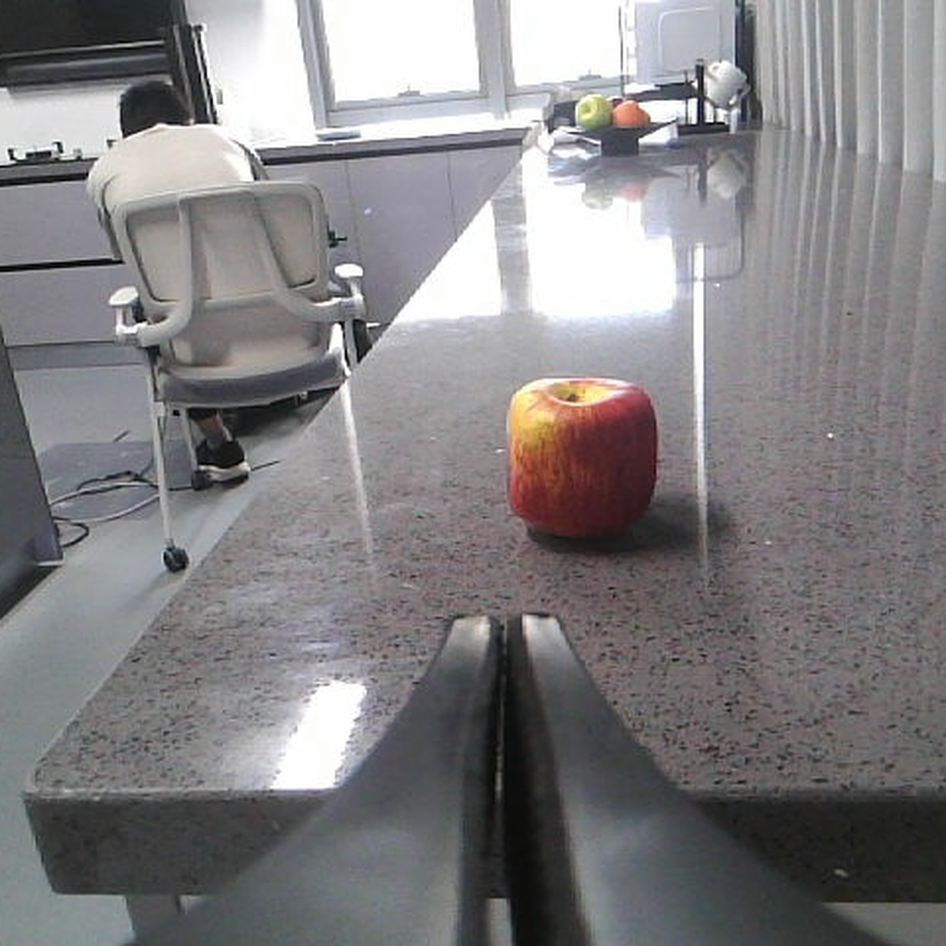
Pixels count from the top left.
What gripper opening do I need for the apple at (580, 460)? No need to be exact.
Approx. 6 centimeters
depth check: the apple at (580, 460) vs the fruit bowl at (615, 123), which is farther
The fruit bowl
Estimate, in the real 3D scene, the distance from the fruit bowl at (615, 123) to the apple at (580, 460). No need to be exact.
Approx. 198 centimeters
